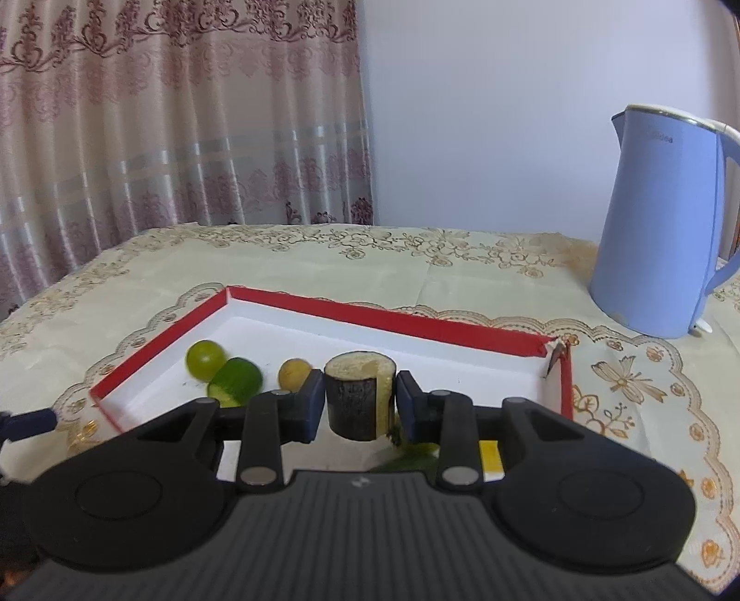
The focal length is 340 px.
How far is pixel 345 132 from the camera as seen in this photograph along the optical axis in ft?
3.92

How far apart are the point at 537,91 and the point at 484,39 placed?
227 mm

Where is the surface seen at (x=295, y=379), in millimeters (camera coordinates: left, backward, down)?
(44, -229, 59)

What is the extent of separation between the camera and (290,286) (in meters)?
0.41

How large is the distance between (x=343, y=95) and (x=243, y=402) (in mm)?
1217

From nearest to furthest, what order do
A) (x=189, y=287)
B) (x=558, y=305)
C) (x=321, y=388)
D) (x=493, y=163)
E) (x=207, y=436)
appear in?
1. (x=207, y=436)
2. (x=321, y=388)
3. (x=558, y=305)
4. (x=189, y=287)
5. (x=493, y=163)

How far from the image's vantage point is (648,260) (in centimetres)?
25.2

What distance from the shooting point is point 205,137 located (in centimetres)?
86.7

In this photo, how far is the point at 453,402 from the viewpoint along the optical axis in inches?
3.49

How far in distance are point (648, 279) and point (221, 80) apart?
104.2cm

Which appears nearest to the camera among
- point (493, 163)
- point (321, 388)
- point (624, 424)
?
point (321, 388)

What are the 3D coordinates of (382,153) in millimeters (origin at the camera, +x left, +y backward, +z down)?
(-84, -1209, -521)

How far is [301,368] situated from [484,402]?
131mm

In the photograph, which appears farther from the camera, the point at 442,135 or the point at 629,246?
the point at 442,135

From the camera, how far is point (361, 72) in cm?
109.2

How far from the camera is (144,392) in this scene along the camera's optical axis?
249 millimetres

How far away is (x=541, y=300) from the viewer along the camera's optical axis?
33.9 cm

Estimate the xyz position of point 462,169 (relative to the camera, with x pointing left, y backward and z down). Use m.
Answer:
(-0.334, -1.039, -0.402)

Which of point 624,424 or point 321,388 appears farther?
point 624,424

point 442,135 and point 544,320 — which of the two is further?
point 442,135

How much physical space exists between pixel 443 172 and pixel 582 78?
573mm

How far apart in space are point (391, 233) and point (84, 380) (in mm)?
466

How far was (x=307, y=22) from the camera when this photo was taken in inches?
35.48
